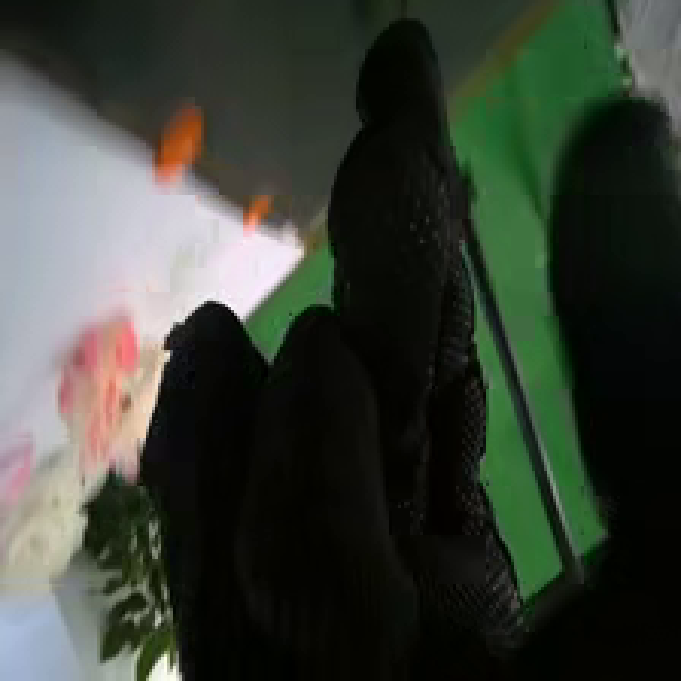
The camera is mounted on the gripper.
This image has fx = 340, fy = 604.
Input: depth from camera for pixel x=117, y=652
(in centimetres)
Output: Close to 254.4 cm.
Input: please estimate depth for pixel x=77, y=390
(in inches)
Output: Roughly 6.2 in.
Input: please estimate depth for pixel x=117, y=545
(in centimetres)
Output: The camera is 265.9 cm from pixel x=117, y=545.
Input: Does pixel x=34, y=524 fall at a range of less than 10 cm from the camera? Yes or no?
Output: No.
